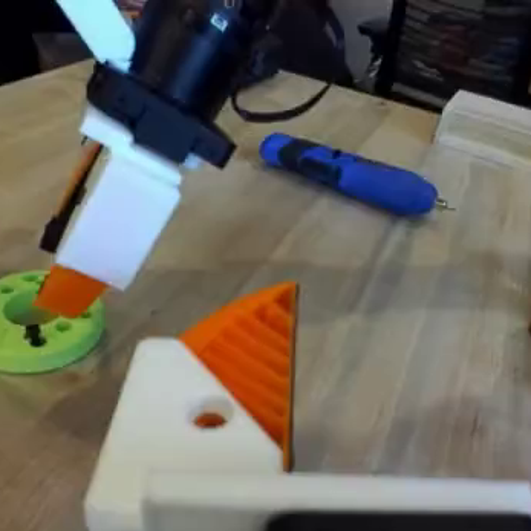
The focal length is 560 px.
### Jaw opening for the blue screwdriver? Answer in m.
0.041 m

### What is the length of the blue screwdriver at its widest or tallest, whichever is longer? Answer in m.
0.225 m

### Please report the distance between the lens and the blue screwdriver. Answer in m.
0.583 m

